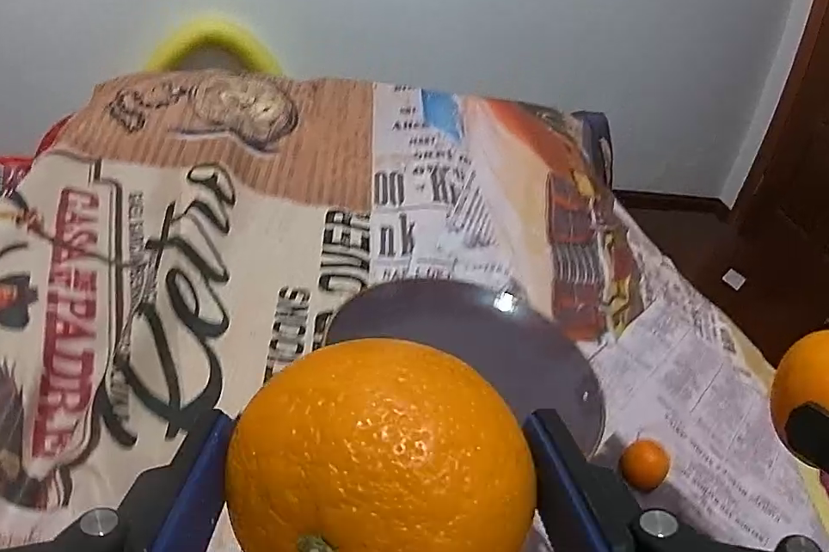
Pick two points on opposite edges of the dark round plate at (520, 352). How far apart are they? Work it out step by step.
Actual size ~ 19.2 cm
Edge pixels: (360, 292), (601, 395)
Apparent size = sqrt((601 - 360)**2 + (395 - 292)**2) = 262 px
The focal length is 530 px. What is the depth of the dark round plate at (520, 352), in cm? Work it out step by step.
Distance from the camera = focal length * actual size / apparent size = 530 * 19.2 / 262 = 38.8 cm
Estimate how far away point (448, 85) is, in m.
1.444
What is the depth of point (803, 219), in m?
1.599
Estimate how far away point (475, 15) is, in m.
1.316
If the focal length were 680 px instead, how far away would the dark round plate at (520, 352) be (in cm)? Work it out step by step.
Distance from the camera = focal length * actual size / apparent size = 680 * 19.2 / 262 = 49.8 cm
